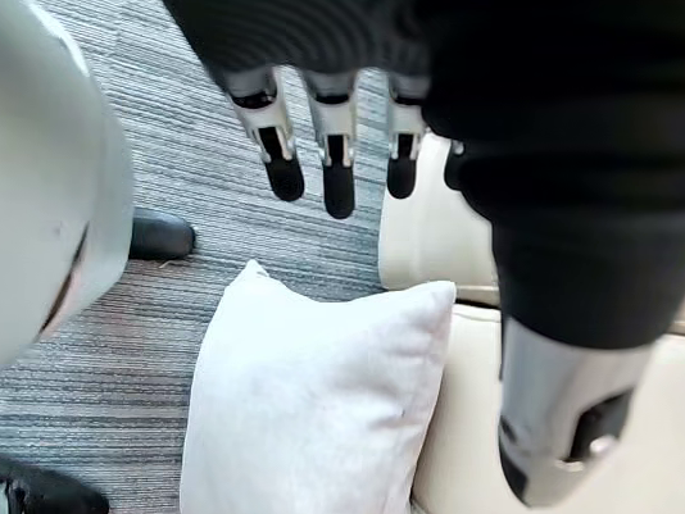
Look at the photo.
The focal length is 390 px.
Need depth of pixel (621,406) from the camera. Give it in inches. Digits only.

2.7

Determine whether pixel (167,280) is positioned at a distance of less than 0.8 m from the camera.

yes

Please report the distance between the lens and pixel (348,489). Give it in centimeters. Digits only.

28.0

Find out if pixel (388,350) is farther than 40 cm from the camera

no

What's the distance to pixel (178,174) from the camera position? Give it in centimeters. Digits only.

57.1

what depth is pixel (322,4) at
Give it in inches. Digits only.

2.5

